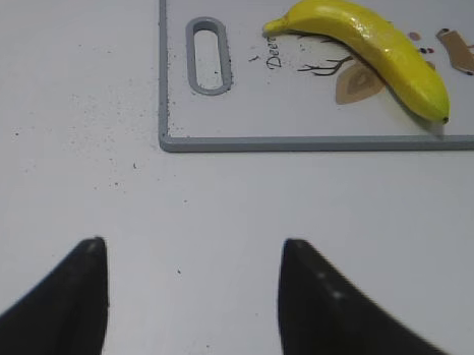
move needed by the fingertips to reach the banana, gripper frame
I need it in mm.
150 mm to the right, 14 mm up, 378 mm forward
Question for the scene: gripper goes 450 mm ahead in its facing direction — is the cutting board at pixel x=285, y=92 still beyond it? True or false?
False
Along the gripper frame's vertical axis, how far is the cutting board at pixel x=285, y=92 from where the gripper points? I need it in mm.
42 mm down
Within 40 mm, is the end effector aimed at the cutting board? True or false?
False
